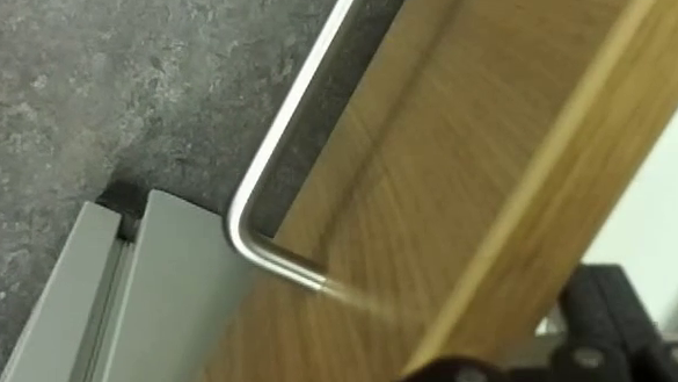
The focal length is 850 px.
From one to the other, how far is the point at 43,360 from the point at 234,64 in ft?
1.516

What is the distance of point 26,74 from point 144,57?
126mm

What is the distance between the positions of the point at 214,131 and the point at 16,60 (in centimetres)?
21.8

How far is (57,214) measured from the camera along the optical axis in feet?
3.327

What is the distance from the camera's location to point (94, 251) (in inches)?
30.71

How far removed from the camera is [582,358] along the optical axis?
0.123m

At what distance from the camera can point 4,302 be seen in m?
1.043

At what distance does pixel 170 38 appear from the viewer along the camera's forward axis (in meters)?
0.961

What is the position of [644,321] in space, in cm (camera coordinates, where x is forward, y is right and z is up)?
(13.7, 5.1, -2.2)

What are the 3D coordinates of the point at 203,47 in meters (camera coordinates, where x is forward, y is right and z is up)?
(0.966, -0.148, 0.159)

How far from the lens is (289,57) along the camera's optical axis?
0.975 m

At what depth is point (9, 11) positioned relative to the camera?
3.091 feet

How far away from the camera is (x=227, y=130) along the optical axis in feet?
3.264
